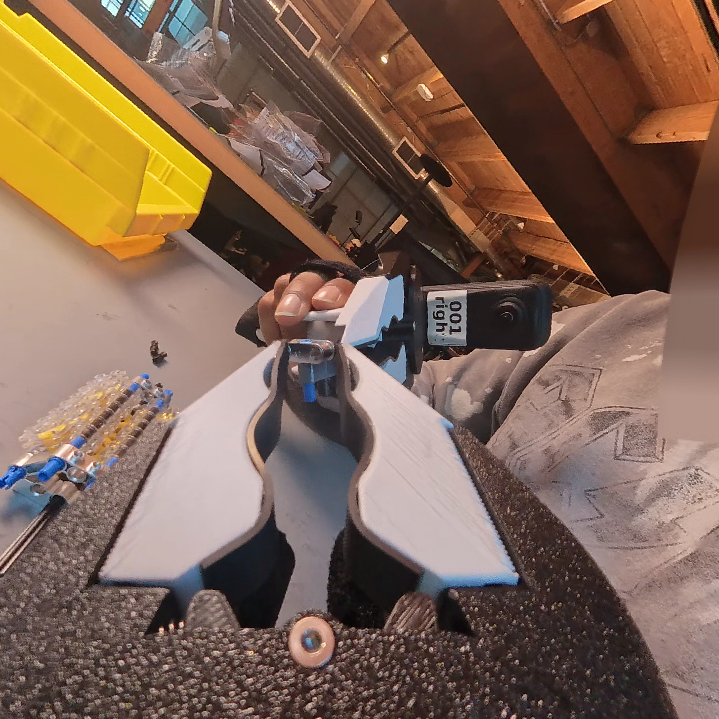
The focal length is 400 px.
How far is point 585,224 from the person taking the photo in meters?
4.448

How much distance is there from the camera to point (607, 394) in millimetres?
323

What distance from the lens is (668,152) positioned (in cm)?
412.4

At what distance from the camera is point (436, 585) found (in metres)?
0.062

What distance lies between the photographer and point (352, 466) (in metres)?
0.390

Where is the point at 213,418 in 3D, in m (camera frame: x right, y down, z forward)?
(-0.036, 0.015, 0.093)

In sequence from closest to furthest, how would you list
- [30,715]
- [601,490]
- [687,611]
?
1. [30,715]
2. [687,611]
3. [601,490]

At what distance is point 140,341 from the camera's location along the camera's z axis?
0.936 ft

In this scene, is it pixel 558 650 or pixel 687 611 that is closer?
pixel 558 650

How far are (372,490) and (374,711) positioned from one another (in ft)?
0.124

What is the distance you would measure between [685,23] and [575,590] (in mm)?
4439

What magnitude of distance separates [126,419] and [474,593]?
0.184 metres

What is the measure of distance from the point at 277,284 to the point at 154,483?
0.652 feet

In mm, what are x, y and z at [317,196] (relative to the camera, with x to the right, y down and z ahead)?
(-79, -275, 707)

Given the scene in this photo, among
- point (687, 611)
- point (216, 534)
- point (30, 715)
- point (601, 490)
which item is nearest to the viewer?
point (30, 715)

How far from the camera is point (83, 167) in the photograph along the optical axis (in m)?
0.317

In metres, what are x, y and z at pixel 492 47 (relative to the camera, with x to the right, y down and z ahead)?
(1.049, -2.513, 3.607)

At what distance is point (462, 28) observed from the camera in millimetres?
3522

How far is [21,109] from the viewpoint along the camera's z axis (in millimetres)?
298

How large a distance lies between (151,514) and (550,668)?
67 millimetres

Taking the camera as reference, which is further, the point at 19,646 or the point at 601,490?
the point at 601,490

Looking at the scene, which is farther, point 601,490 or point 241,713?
point 601,490

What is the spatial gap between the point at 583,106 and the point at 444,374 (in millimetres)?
4427
